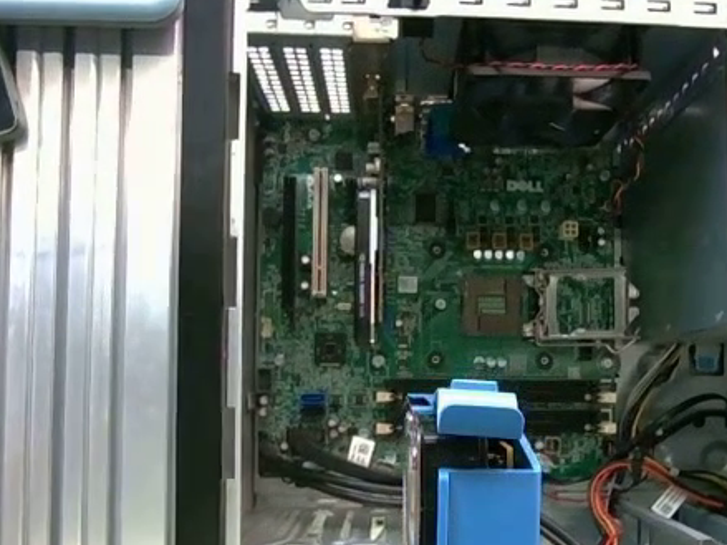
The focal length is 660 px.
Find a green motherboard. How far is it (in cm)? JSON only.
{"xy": [495, 269], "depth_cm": 45.0}
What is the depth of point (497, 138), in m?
0.394
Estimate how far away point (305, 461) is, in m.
0.389
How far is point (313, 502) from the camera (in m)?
0.446
